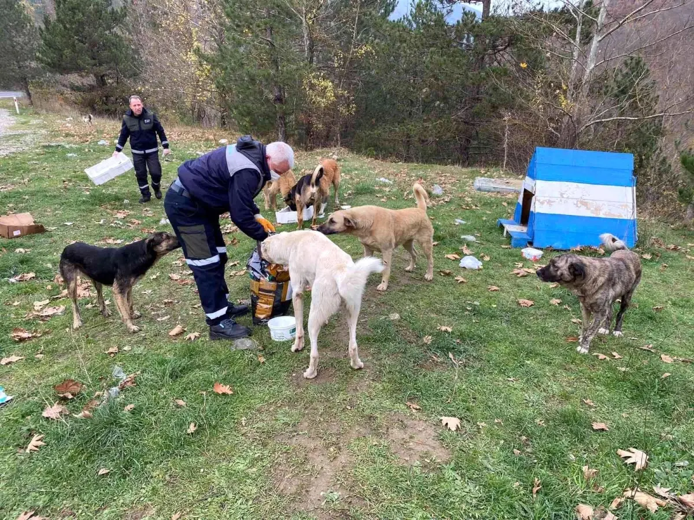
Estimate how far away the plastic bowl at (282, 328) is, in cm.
433.2
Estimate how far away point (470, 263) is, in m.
6.49
